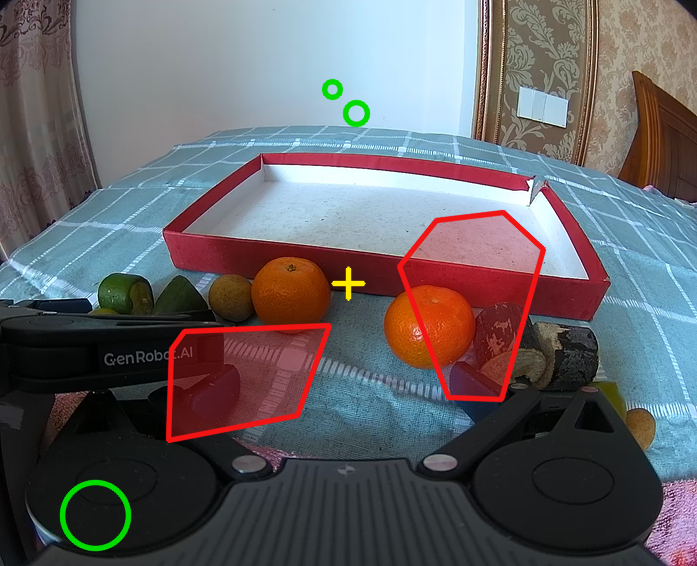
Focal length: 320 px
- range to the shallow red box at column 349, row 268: 7.5 inches
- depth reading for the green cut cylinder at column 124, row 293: 6.5 inches
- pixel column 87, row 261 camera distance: 9.7 inches
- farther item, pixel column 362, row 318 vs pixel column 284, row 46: pixel column 284, row 46
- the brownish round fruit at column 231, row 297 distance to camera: 6.9 inches
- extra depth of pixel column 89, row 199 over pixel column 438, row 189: 2.7 inches
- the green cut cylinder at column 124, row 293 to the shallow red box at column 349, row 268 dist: 5.5 inches
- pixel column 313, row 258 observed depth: 7.4 inches
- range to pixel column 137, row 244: 10.5 inches
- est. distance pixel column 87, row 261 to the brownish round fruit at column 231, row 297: 8.1 inches
